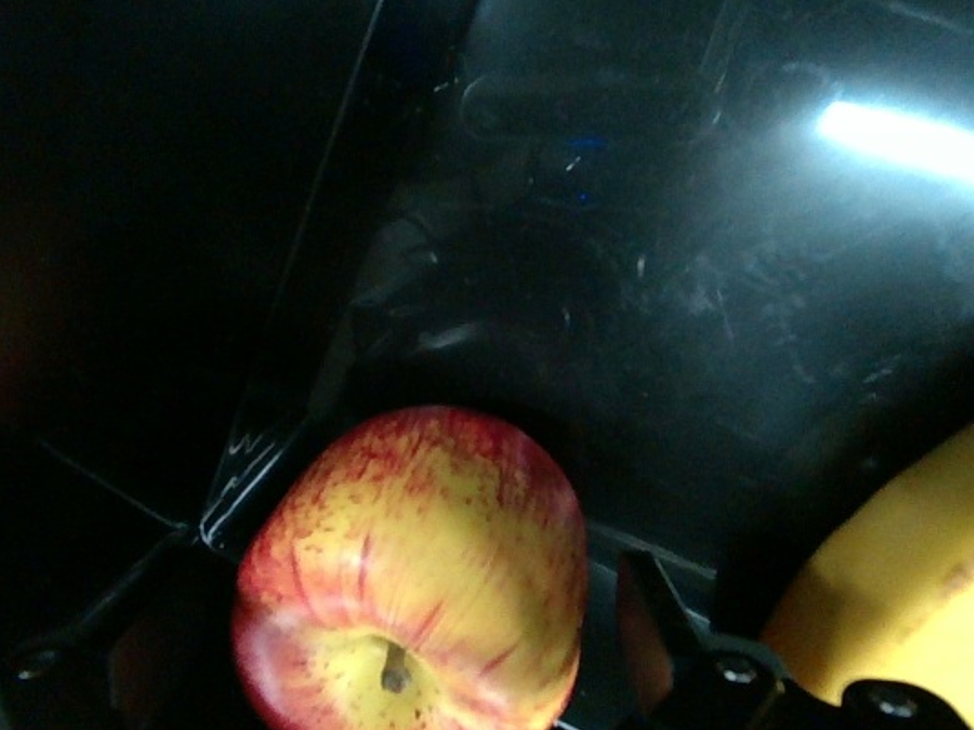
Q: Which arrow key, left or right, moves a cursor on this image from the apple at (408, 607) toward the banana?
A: right
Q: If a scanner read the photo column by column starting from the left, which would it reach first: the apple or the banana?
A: the apple
